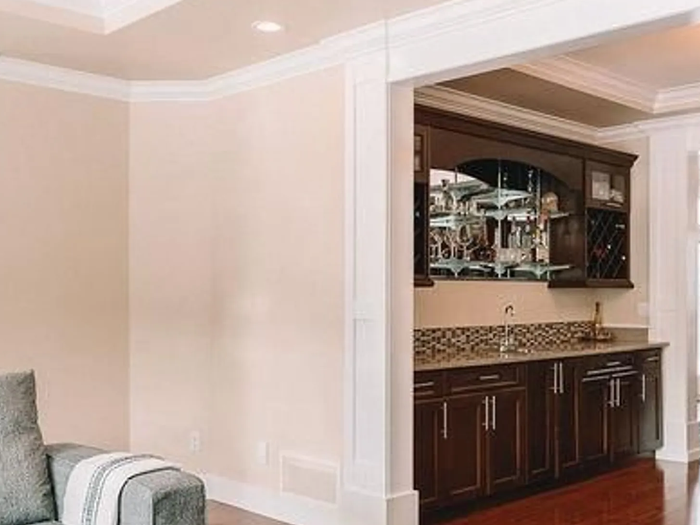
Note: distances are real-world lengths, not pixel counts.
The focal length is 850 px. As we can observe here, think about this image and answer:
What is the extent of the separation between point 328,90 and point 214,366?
1828mm

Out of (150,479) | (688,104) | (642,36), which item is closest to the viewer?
(150,479)

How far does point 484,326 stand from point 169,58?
2.77 m

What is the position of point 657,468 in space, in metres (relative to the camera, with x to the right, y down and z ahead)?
(2.22, 1.49, 5.95)

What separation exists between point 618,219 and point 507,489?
8.71ft

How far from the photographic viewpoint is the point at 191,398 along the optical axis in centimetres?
525

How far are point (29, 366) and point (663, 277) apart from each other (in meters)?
4.54

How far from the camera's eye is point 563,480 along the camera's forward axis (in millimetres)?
5463

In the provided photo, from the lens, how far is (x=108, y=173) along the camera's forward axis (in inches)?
205

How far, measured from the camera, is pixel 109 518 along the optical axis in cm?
269

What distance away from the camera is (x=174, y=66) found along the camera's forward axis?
16.1 ft

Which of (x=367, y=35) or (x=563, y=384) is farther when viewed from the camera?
(x=563, y=384)

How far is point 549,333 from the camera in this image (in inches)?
256

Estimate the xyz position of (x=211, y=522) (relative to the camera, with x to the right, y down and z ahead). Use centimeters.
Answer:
(-76, 145, 466)

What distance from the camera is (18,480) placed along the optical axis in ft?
9.30

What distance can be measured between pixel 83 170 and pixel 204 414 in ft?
5.34

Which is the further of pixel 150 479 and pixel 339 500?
pixel 339 500

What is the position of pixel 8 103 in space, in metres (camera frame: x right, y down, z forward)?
(-1.87, -0.86, 4.79)

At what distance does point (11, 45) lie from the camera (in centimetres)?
448

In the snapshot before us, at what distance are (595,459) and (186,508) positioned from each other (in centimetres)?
376

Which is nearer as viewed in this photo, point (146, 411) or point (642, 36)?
point (642, 36)

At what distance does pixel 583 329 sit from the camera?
6.78 metres

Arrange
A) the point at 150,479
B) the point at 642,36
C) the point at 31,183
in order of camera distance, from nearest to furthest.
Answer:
1. the point at 150,479
2. the point at 642,36
3. the point at 31,183
